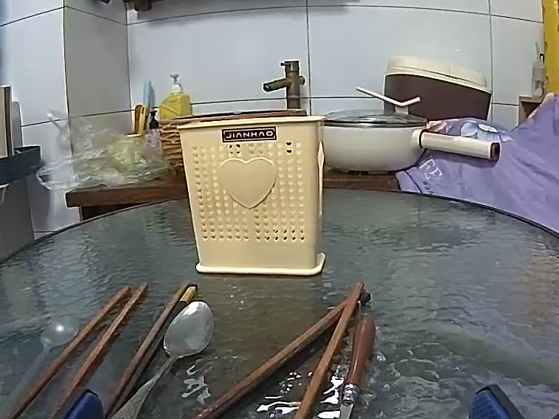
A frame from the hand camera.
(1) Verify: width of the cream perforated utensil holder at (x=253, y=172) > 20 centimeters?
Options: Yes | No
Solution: No
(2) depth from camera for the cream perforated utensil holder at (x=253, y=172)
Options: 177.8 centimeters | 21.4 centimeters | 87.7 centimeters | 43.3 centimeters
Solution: 43.3 centimeters
